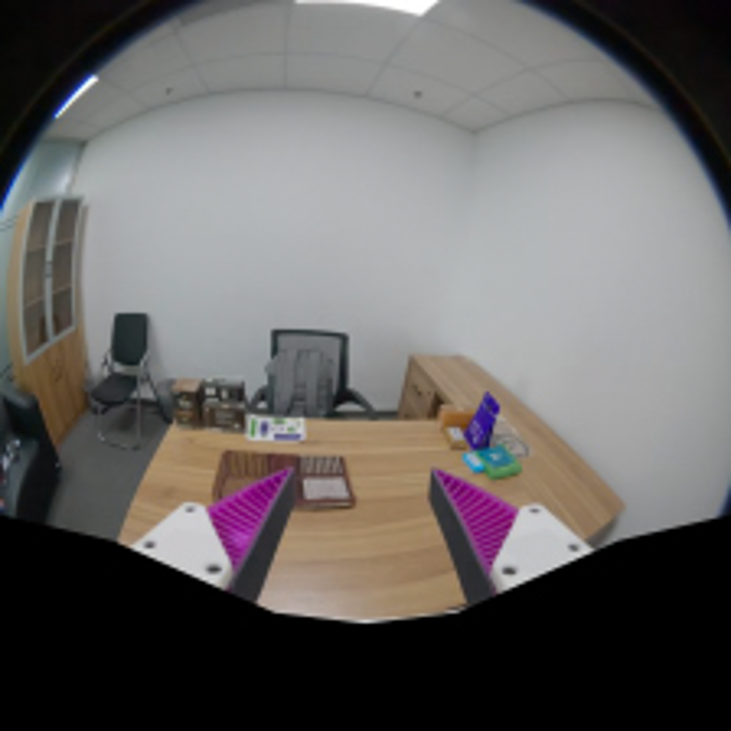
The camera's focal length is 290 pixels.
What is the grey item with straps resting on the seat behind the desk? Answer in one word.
backpack

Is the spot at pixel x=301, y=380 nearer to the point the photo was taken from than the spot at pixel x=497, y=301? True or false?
true

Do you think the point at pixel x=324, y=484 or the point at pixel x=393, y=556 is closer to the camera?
point at pixel x=393, y=556

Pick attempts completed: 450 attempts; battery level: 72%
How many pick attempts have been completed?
450 attempts

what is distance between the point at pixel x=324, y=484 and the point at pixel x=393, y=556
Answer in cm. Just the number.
26.0

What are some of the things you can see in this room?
desk, chairs, backpack, cabinet, boxes, brown tray

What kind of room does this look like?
an office

